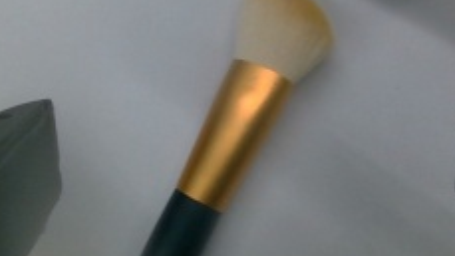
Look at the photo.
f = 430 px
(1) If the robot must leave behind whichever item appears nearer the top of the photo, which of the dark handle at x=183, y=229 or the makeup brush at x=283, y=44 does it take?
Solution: the dark handle
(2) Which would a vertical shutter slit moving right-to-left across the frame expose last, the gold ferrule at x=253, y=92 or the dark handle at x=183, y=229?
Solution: the dark handle
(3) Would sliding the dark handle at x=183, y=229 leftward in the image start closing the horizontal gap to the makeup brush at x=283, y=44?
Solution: no
